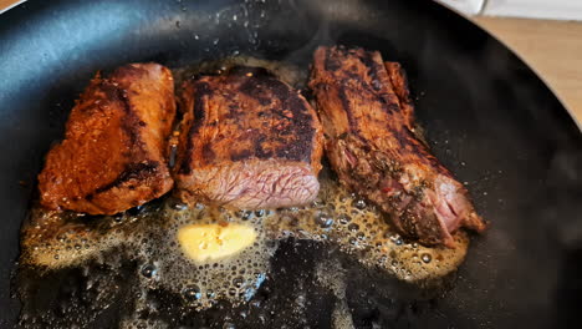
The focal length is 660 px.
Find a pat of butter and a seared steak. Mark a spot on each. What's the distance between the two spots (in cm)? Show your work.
Pat of butter: pixel (214, 241), depth ~ 31.7 cm
Seared steak: pixel (387, 145), depth ~ 32.0 cm
Difference across the image ~ 9.5 cm
Depth difference = 32.0 - 31.7 = 0.3 cm
Distance = sqrt(difference across the image**2 + depth difference**2) = sqrt(9.5**2 + 0.3**2) = 9.5 cm
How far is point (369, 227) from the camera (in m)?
0.322
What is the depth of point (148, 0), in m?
0.371
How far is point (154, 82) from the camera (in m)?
0.343
